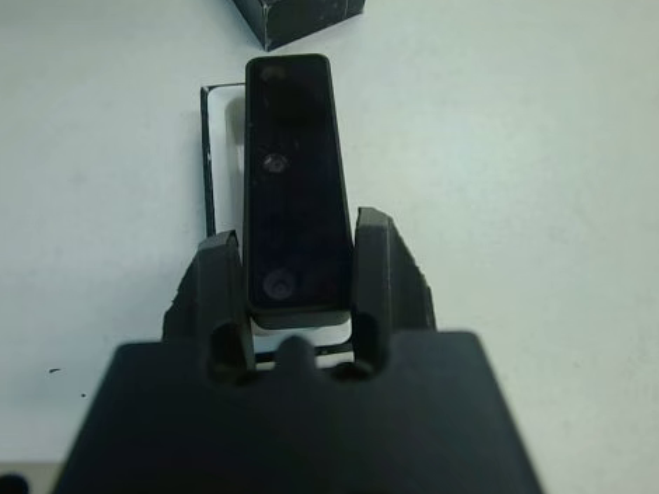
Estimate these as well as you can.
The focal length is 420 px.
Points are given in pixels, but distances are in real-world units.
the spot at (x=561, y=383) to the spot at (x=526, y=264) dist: 46mm
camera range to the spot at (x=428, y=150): 185mm
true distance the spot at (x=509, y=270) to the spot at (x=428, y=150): 61mm
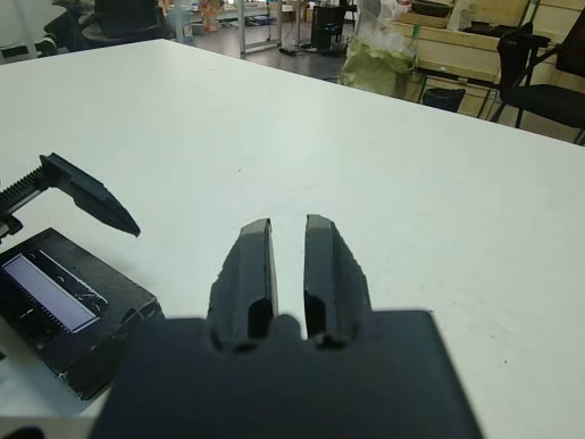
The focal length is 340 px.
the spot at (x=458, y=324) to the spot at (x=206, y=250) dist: 188mm
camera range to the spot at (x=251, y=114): 525mm
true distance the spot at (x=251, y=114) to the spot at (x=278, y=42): 4012mm
